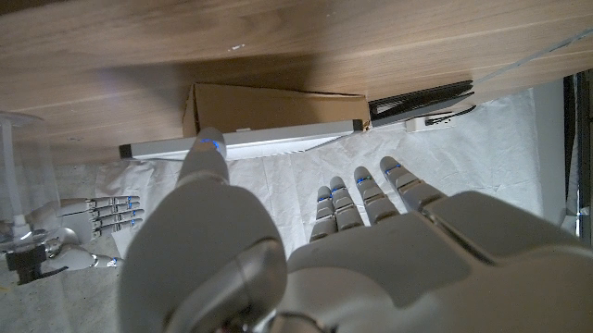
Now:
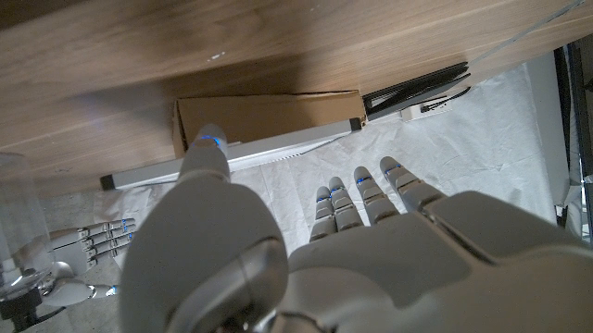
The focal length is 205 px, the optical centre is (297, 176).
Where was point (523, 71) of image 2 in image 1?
[528, 96]
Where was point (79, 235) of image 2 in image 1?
[86, 205]
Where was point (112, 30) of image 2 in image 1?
[149, 14]
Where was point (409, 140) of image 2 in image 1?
[410, 150]
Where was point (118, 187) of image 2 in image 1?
[134, 156]
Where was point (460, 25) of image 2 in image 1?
[465, 45]
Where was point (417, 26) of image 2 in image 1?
[424, 41]
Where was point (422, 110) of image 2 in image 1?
[427, 123]
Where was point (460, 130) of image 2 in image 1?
[462, 147]
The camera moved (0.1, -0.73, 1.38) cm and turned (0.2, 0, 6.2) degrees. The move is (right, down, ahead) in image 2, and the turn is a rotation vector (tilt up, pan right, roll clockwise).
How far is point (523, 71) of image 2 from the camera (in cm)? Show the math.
Same point in image 1: (528, 96)
Lens distortion: small, but non-square pixels can throw off triangulation
Estimated depth ≈ 68.2 cm
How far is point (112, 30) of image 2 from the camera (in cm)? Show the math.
Same point in image 1: (149, 14)
Lens distortion: small, but non-square pixels can throw off triangulation
Estimated depth ≈ 11.1 cm
